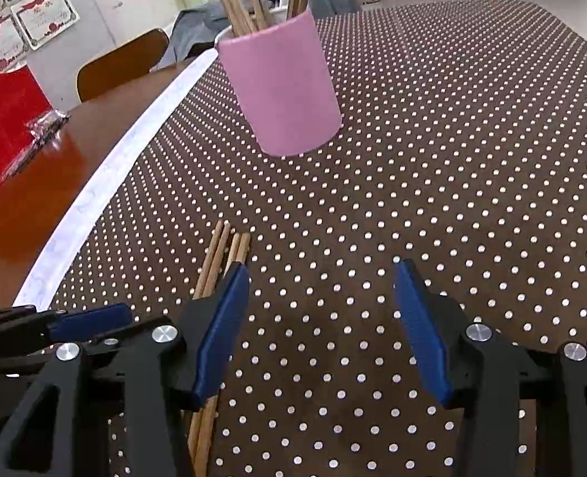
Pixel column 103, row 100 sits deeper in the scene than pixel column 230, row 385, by 50 cm.
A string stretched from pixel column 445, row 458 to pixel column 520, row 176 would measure 18 cm.
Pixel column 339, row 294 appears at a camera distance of 19 cm.
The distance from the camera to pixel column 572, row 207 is 16 cm.
